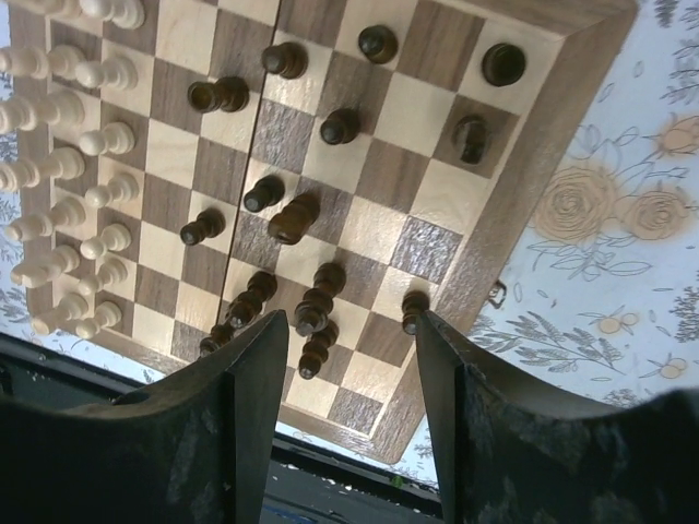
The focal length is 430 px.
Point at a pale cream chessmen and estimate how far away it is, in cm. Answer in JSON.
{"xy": [27, 228], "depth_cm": 22.9}
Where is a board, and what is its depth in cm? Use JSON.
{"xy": [413, 218], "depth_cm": 21.9}
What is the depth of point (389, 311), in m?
0.244
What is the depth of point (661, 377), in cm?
25.2
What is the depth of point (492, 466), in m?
0.069
